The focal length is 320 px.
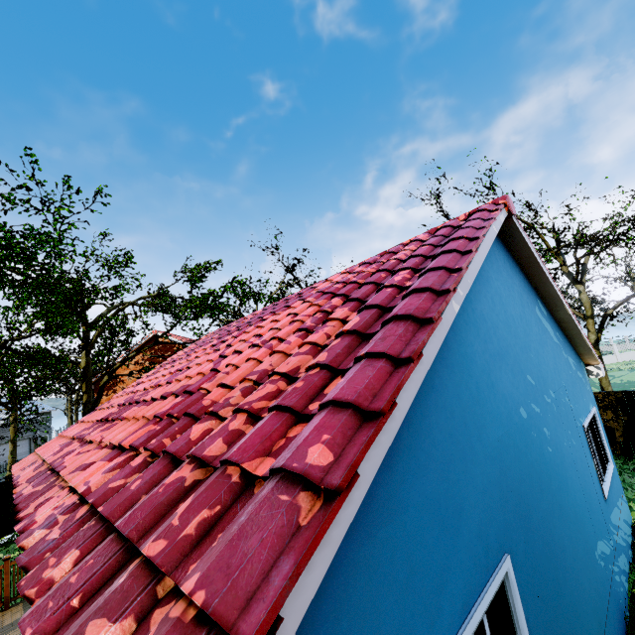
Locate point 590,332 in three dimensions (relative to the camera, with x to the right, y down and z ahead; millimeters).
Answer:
(14057, 791, 16328)

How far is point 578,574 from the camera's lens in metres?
4.10

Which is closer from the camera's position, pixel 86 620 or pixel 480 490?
pixel 86 620

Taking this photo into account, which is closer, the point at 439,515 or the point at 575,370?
the point at 439,515

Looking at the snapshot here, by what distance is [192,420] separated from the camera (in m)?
3.28

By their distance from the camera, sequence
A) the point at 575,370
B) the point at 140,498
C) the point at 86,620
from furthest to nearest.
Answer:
the point at 575,370
the point at 140,498
the point at 86,620

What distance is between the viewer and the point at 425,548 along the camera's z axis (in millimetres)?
2148

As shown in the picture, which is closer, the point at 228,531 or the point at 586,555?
the point at 228,531

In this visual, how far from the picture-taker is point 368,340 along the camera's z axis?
2738 millimetres

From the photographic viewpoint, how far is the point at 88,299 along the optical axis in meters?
15.1

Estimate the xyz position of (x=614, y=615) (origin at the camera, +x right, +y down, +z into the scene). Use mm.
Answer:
(4435, 4450, 4738)

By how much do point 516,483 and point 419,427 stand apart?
77.1 inches

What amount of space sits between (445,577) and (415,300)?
203 cm

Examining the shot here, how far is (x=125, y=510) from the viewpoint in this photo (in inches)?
89.0

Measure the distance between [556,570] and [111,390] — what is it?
88.8 feet

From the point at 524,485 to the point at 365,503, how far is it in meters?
2.79

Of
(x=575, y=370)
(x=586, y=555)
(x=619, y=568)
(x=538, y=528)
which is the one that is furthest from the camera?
(x=575, y=370)

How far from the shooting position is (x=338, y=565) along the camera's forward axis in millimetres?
1644

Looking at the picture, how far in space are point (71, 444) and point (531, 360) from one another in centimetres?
805

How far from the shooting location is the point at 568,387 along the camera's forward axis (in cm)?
632

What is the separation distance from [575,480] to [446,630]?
4.47 m

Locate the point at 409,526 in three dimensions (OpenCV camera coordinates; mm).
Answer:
(605, 1376, 2092)

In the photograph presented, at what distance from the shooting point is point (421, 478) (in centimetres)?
230
